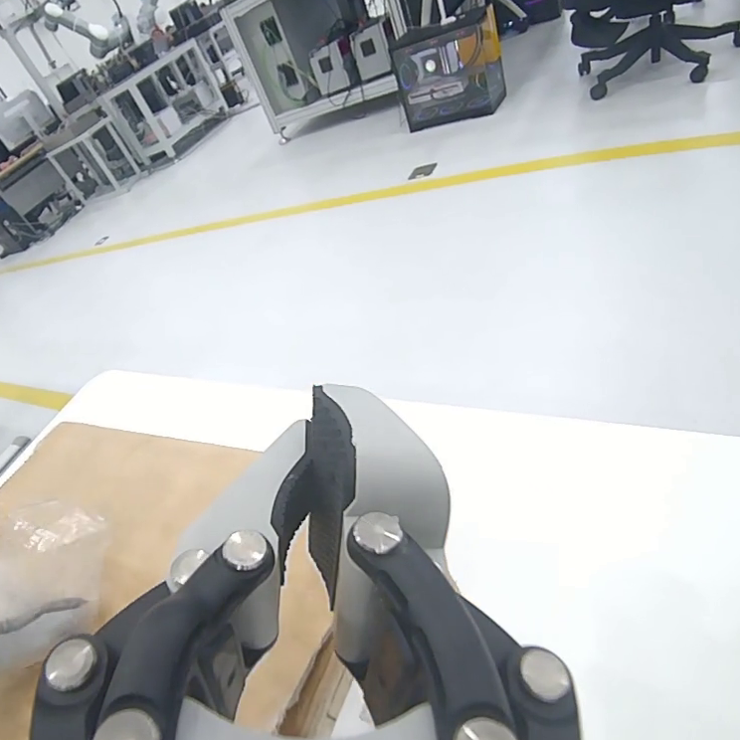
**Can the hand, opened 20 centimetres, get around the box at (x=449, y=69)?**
no

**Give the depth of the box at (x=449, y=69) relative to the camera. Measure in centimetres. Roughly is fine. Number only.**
223

